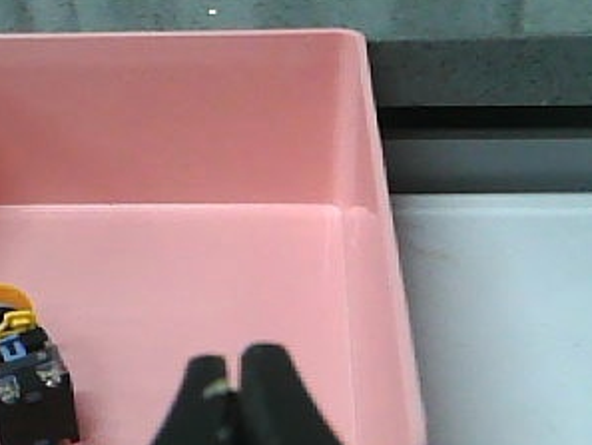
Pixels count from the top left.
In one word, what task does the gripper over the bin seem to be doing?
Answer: Picking
Along the viewing direction, how far away is the spot at pixel column 337, row 70, in metres?
Answer: 0.500 meters.
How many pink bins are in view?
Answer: Just one
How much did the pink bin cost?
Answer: Can't tell from the photo
i need the depth for the spot at column 12, row 366
Use metres.
Answer: 0.364 meters.
